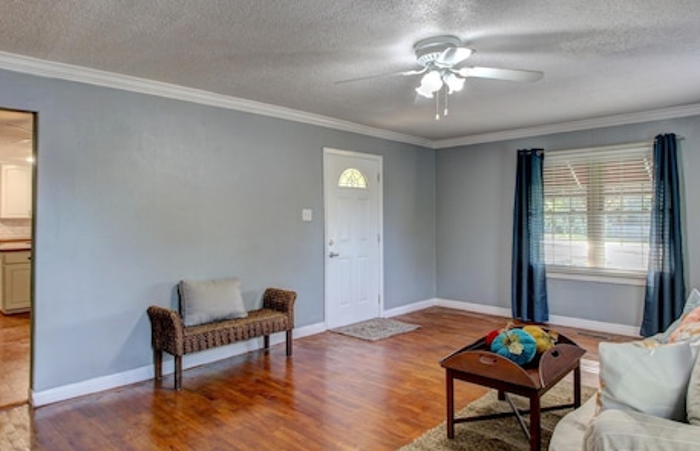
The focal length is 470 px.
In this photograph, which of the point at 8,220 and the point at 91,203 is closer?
the point at 91,203

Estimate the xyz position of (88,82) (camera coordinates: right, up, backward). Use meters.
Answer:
(-1.94, 1.06, -3.38)

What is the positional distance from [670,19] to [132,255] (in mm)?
3886

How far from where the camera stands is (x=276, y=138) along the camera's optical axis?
4707mm

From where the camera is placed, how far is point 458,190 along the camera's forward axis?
6.49m

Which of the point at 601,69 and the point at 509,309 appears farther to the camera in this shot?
the point at 509,309

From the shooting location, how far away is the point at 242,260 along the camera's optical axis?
444cm

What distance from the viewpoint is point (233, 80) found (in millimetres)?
3661

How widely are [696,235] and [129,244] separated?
5232 millimetres

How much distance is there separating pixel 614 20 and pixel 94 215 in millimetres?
3634

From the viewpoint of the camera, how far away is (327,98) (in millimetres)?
4273

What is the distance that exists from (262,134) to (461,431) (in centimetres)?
313

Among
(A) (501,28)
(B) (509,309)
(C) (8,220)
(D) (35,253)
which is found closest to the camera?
(A) (501,28)

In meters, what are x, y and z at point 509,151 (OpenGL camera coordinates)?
(1.99, 0.94, -5.98)

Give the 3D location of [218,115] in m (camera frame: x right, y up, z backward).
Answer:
(-1.20, 1.00, -4.21)

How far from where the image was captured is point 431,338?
16.6 feet

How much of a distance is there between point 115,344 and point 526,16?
141 inches

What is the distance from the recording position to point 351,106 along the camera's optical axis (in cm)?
458

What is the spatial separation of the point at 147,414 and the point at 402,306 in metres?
3.75

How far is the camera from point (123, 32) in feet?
8.74

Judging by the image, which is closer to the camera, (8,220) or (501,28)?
(501,28)

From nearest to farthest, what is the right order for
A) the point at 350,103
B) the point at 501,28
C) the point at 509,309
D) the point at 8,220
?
the point at 501,28 < the point at 350,103 < the point at 509,309 < the point at 8,220

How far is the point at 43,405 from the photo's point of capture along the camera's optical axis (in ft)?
10.5
